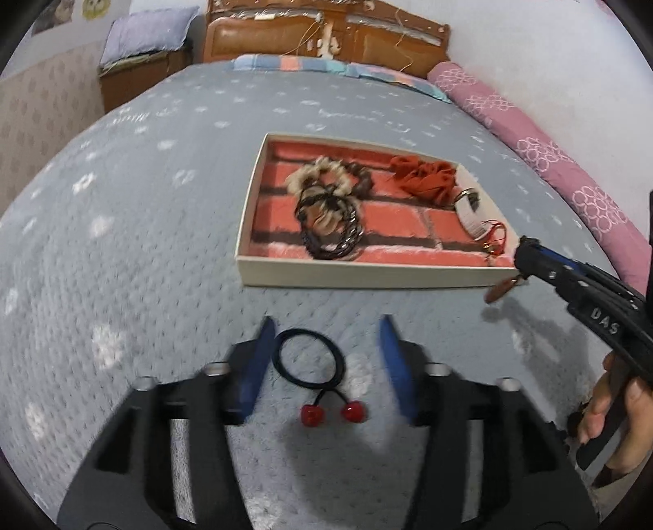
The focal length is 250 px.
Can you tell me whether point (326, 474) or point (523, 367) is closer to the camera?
point (326, 474)
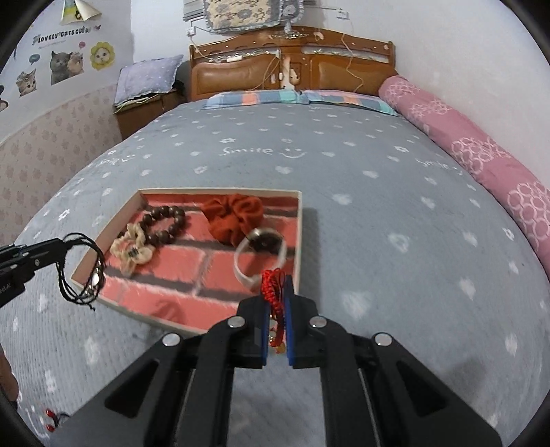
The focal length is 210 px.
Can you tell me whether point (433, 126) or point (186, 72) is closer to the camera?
point (433, 126)
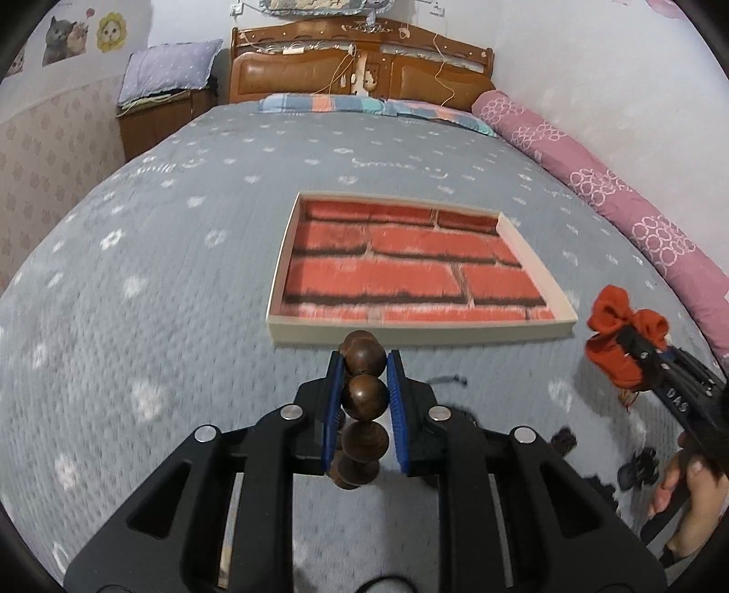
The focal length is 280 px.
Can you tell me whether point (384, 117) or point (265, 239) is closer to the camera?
point (265, 239)
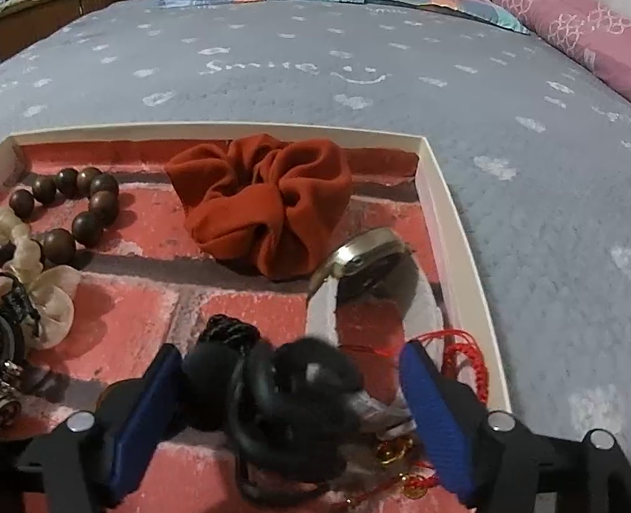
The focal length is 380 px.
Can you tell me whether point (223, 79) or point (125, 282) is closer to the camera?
point (125, 282)
